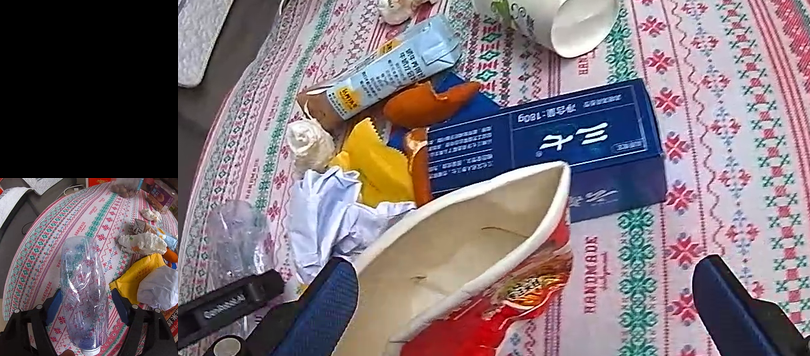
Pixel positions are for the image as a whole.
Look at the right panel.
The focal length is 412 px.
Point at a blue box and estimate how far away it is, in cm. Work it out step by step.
Location: (549, 145)
Edge pixels: (431, 187), (660, 138)
Apparent size = sqrt((660 - 431)**2 + (187 - 138)**2) = 234 px
Physical size ~ 10.6 cm
Depth = focal length * physical size / apparent size = 412 * 10.6 / 234 = 18.7 cm
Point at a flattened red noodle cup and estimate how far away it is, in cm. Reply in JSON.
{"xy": [455, 306], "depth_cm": 13.0}
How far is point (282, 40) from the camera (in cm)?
44.1
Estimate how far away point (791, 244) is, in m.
0.176
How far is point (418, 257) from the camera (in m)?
0.141
